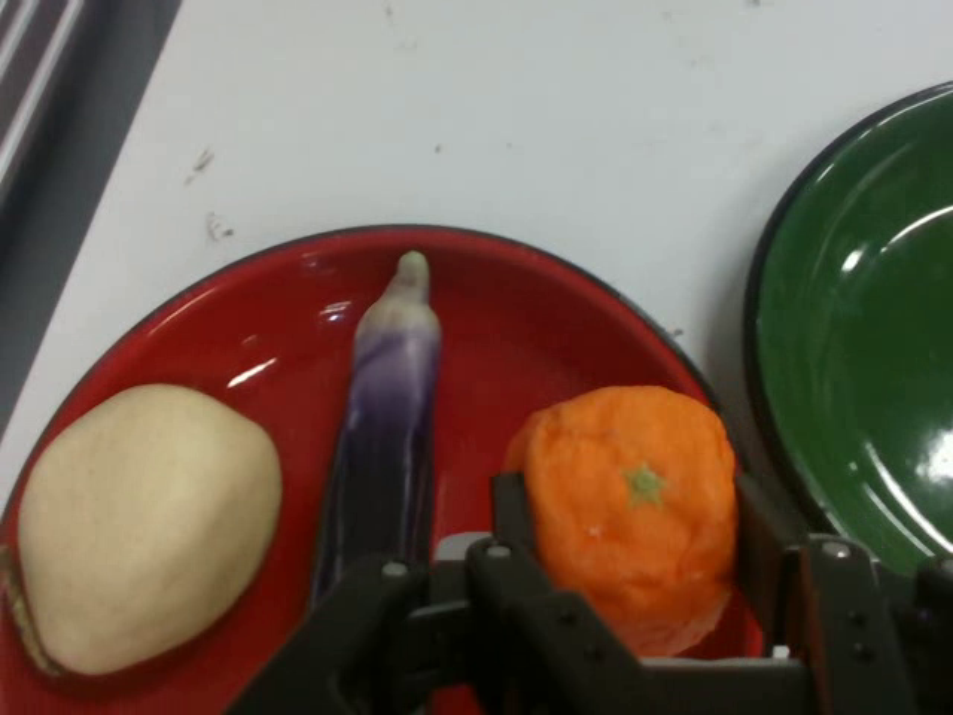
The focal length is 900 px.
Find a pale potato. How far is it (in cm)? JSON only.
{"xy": [140, 522], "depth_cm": 25.6}
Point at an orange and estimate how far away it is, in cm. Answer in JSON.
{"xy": [633, 499], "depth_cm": 16.7}
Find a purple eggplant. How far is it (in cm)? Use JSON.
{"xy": [386, 434], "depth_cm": 28.8}
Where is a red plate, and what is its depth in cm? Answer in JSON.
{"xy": [490, 322], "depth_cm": 32.4}
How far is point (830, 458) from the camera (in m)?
0.28
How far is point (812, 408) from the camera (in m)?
0.29
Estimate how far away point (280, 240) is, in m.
0.37
